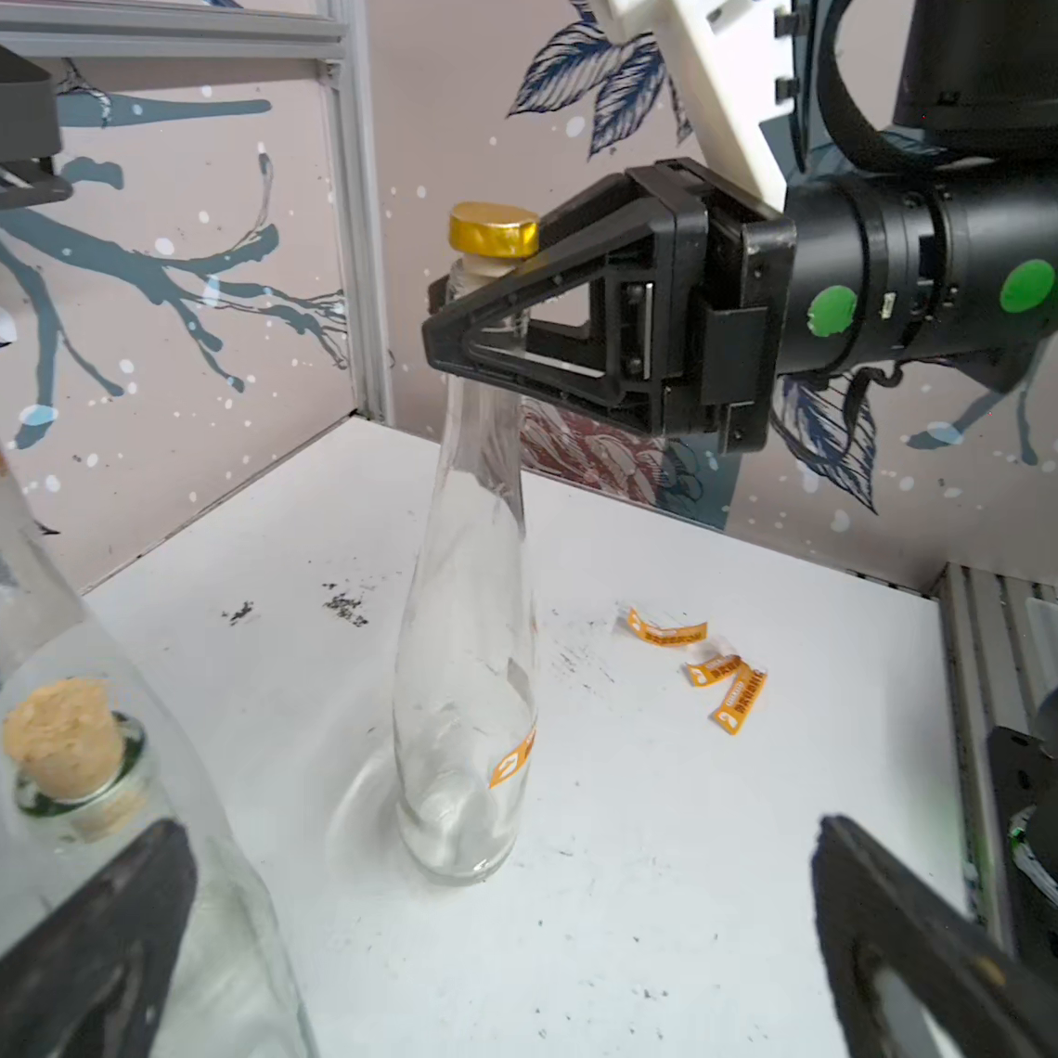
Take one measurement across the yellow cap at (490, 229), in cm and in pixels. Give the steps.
Physical size: about 2.8 cm
Endpoints: (449, 226), (537, 234)
Apparent size = sqrt((537 - 449)^2 + (234 - 226)^2) = 88 px
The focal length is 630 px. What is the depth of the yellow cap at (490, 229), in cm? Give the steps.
Distance from the camera = focal length * physical size / apparent size = 630 * 2.8 / 88 = 20.0 cm
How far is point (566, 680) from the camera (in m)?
0.51
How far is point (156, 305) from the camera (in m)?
0.61
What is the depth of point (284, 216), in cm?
71.1
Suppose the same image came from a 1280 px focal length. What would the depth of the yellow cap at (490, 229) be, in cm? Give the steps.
Distance from the camera = focal length * physical size / apparent size = 1280 * 2.8 / 88 = 40.7 cm
